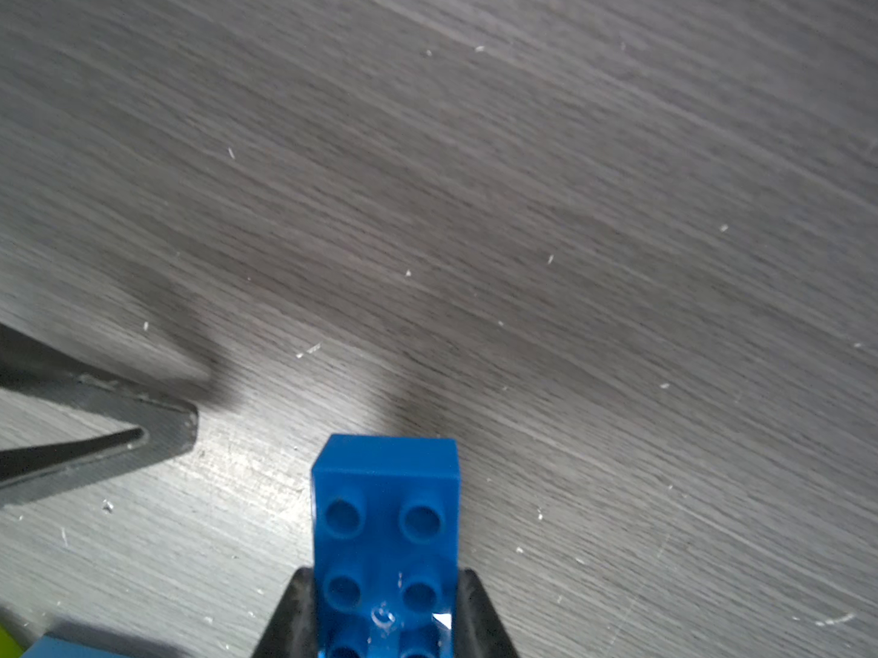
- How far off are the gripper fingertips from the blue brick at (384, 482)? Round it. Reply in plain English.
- The distance from the fingertips to the blue brick at (384, 482) is 0.03 m.
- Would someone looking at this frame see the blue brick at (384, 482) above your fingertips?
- Yes.
